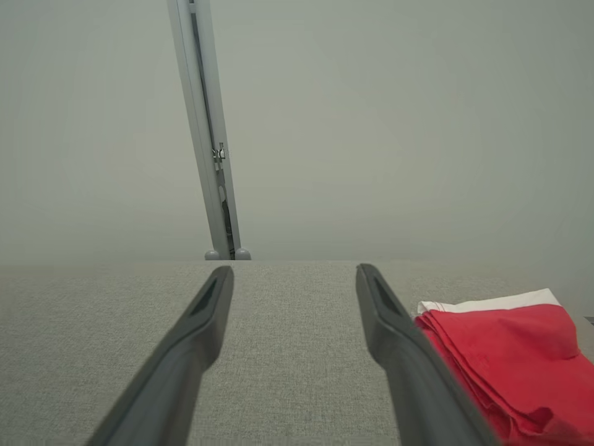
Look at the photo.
**Question:** In this photo, does the spot at (374, 251) lie less than 200 centimetres from the point the shot was taken from?
**Answer:** Yes

**Question:** In this photo, does the spot at (57, 241) lie less than 170 centimetres from the point the shot was taken from?
**Answer:** Yes

**Question:** In this photo, does the spot at (327, 33) lie less than 24 centimetres from the point the shot was taken from?
**Answer:** No

**Question:** In this photo, does the spot at (296, 90) lie less than 100 centimetres from the point the shot was taken from?
**Answer:** Yes

**Question:** In this photo, does the spot at (225, 393) lie less than 12 centimetres from the point the shot was taken from?
**Answer:** No

**Question:** In this photo, does the spot at (182, 233) lie less than 37 centimetres from the point the shot was taken from?
**Answer:** No

**Question:** How far is the spot at (327, 33) to the spot at (296, 90)? Use cm. Roughly is fine. Write numbers in words.
**Answer:** Eleven centimetres

**Question:** What depth does the camera see the spot at (403, 57) at? Use cm. Roughly is fine. Write numbers in words.
**Answer:** Fifty-nine centimetres

